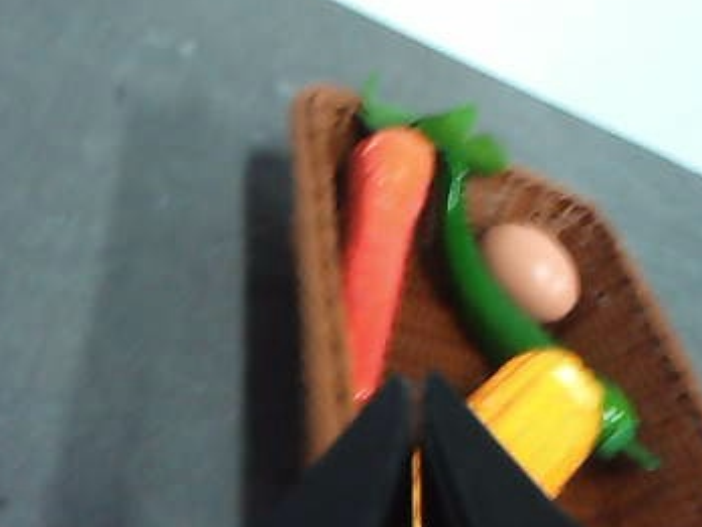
The horizontal offset in the image from the tool tip to the corn located at (533, 416) is 4 centimeters right.
The arm brings its fingertips to the basket located at (664, 483) by translating the gripper 10 centimeters right, 18 centimeters down and 21 centimeters forward.
The camera is separated from the corn located at (533, 416) by 33 centimeters.
For pointing at the corn located at (533, 416), the required shift in the wrist image is down.
